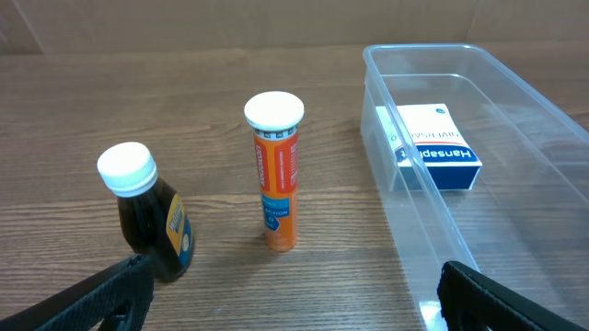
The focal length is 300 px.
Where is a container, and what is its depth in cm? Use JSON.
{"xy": [508, 226], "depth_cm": 27.3}
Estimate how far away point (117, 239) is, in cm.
26.4
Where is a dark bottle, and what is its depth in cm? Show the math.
Position in the image: (156, 228)
Endpoints: (120, 222), (180, 198)
Apparent size = √((180 - 120)² + (222 - 198)²) = 65 px
Actual size ≈ 4.3 cm
Distance = focal length · actual size / apparent size = 300 · 4.3 / 65 = 19.8 cm
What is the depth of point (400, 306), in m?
0.221
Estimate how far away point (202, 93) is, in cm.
44.6
